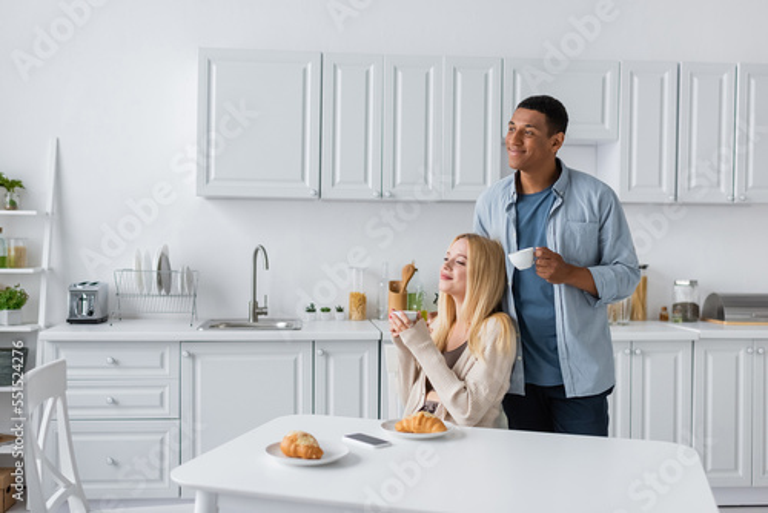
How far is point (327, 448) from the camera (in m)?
1.661
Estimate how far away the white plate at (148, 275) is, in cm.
383.8
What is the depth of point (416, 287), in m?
3.941
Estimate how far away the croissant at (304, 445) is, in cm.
163.6
